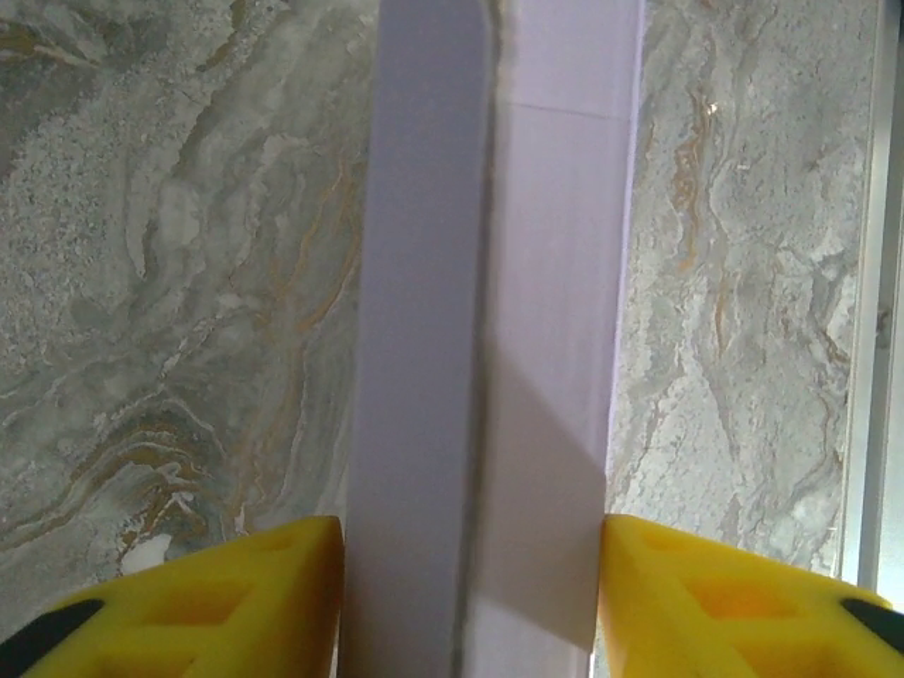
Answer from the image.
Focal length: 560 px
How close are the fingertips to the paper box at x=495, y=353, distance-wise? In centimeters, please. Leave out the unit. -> 3.7
